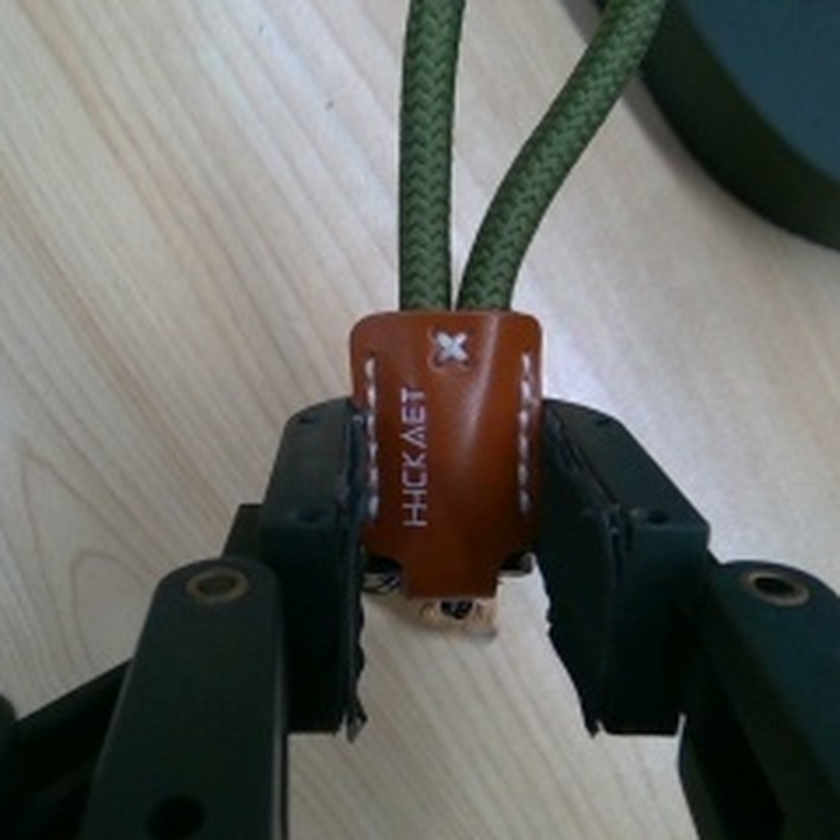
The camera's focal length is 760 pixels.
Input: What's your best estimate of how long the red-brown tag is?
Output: 36mm.
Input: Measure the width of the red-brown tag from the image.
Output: 21mm.
